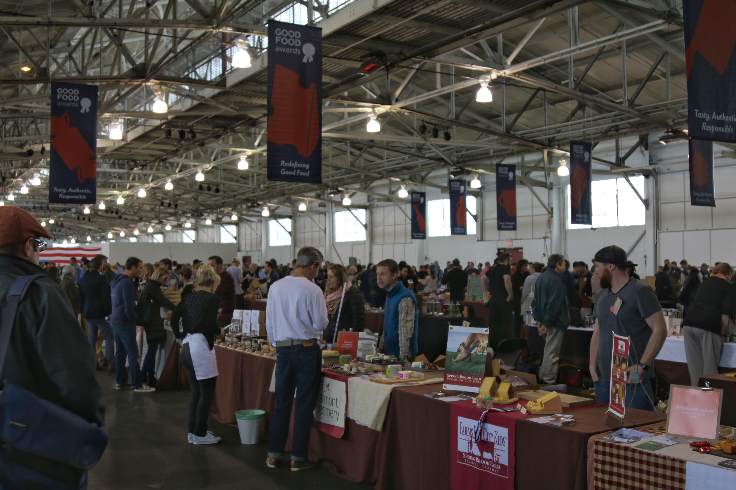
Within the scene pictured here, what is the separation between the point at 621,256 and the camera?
324 cm

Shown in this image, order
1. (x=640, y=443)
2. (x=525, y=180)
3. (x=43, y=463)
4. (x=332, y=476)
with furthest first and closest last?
(x=525, y=180) > (x=332, y=476) > (x=640, y=443) > (x=43, y=463)

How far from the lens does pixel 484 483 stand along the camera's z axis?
2.96 meters

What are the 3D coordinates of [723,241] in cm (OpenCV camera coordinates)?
(917, -8, 1501)

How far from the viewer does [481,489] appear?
2.98 metres

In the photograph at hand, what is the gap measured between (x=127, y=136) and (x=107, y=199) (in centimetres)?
1437

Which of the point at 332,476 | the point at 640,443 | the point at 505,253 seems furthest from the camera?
the point at 505,253

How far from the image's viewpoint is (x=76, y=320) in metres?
1.59

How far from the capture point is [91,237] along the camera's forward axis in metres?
59.0

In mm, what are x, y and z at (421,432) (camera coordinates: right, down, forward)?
(311, 1103, 3414)

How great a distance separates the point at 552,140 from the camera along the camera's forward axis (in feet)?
51.1

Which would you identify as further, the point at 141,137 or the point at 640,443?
the point at 141,137

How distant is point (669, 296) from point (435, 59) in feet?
24.4

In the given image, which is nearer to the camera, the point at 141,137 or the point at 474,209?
the point at 141,137

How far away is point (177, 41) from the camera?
27.5 feet

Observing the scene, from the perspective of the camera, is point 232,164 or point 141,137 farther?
point 232,164

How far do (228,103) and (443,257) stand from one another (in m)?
14.0

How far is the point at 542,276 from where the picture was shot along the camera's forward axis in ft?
21.8

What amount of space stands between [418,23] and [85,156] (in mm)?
4842

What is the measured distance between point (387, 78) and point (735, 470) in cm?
834

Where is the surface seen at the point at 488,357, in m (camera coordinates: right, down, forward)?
(0.76, 0.71, 3.69)

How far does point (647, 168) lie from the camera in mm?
16172

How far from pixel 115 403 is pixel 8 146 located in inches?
530
